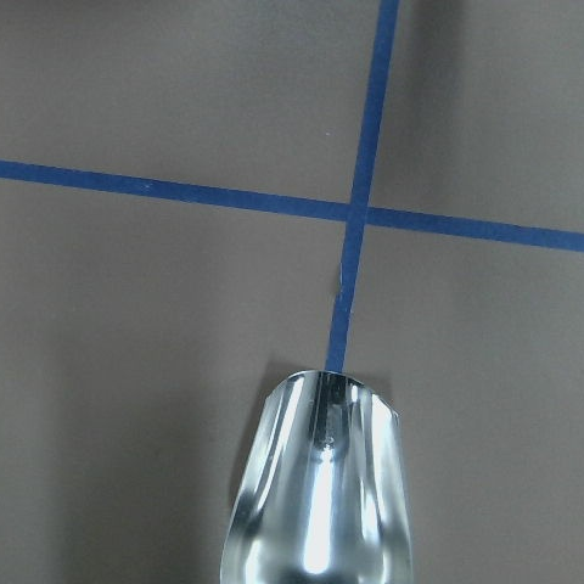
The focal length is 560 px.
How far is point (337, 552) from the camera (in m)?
0.292
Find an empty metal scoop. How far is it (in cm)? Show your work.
Pixel: (323, 487)
Endpoints: (242, 476), (404, 476)
Size in pixels = 404 - 242 = 162 px
True size ≈ 8.7 cm
Distance = focal length × true size / size in pixels = 560 × 8.7 / 162 = 30.1 cm
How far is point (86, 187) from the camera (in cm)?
32.4
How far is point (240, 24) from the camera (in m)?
0.314
